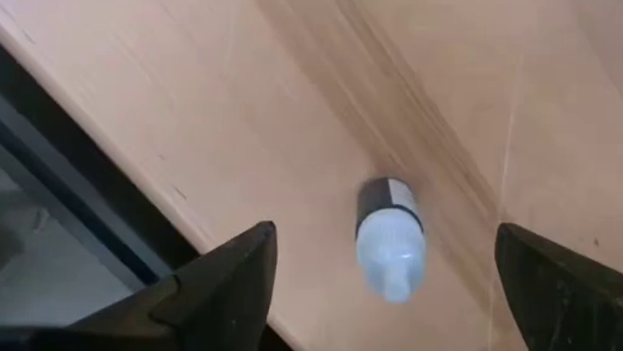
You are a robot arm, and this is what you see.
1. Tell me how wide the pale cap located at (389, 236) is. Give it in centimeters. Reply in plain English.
The width across the pale cap located at (389, 236) works out to 1.5 centimeters.
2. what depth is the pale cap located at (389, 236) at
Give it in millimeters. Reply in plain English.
The pale cap located at (389, 236) is at a depth of 92 millimeters.
